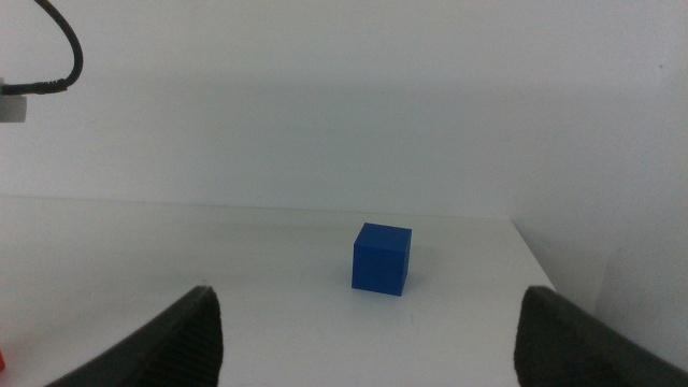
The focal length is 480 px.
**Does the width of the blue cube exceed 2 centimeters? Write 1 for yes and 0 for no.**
1

